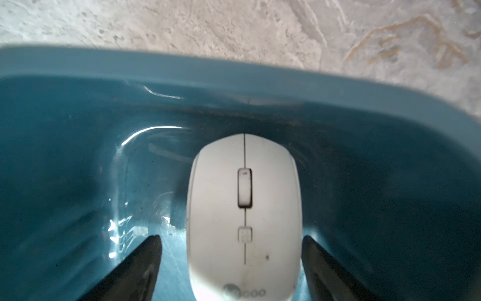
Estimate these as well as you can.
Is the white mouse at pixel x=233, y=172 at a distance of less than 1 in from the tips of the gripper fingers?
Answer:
no
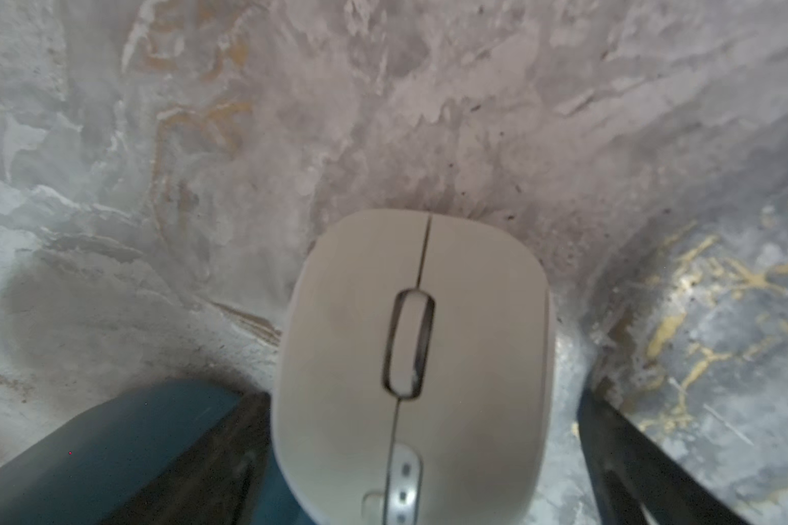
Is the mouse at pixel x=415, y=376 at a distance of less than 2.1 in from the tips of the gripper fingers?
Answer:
yes
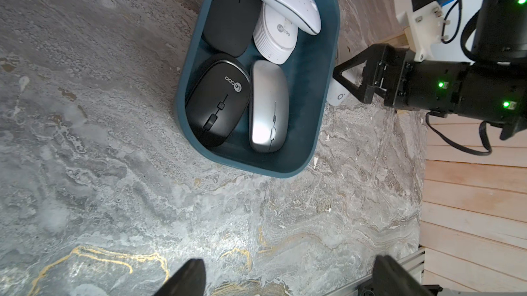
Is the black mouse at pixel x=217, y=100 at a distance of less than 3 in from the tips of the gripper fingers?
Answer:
no
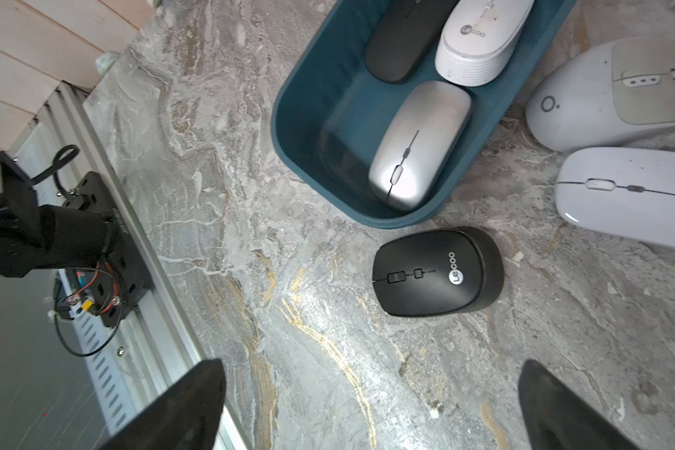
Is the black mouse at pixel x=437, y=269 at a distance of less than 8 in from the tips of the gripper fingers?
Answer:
yes
